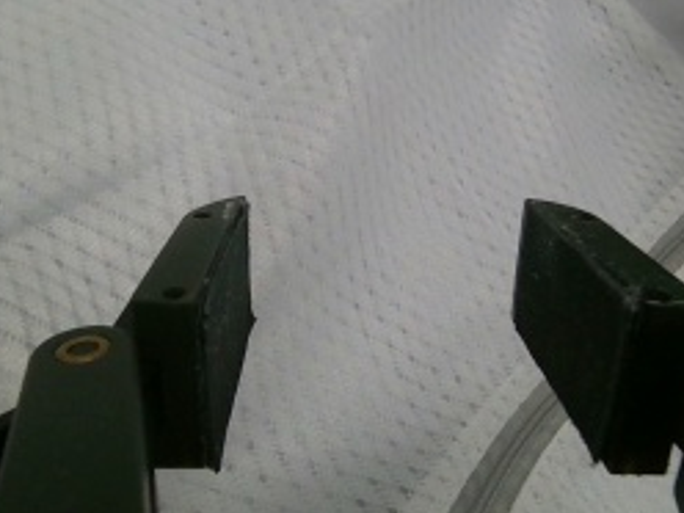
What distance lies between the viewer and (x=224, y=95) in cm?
16.9

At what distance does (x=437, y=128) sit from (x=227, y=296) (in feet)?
0.41

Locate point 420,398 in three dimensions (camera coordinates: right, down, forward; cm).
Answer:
(2.1, 3.8, 16.1)

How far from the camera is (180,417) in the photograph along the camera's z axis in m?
0.08

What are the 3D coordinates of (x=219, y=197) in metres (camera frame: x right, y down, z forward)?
(-0.033, -0.016, 0.159)

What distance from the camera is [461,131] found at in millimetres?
200

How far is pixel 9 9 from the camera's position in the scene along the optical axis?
15.3cm

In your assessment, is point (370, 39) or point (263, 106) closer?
point (263, 106)

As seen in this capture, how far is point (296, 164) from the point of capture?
0.17 metres

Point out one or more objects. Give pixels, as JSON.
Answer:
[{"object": "mesh bag", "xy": [390, 125]}]

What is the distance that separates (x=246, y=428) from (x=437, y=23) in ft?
0.51

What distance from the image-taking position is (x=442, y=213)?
18.6cm

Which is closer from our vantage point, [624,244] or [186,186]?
[624,244]

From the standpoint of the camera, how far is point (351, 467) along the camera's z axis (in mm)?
148

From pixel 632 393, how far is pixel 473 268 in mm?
107

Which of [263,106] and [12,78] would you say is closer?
[12,78]

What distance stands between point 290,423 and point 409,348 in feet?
0.13

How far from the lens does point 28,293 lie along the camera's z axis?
13.3 centimetres
